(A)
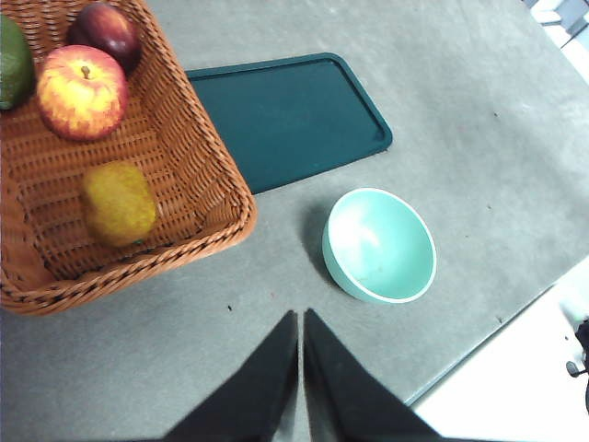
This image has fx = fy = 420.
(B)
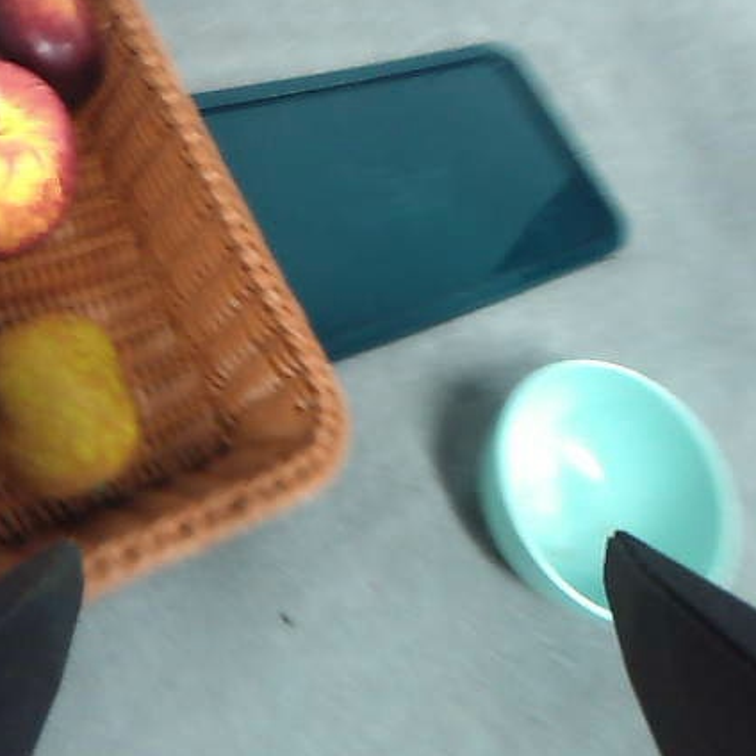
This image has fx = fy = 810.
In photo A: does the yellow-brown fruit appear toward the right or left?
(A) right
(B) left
(B) left
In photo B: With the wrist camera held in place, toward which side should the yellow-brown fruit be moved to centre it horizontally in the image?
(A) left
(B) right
(B) right
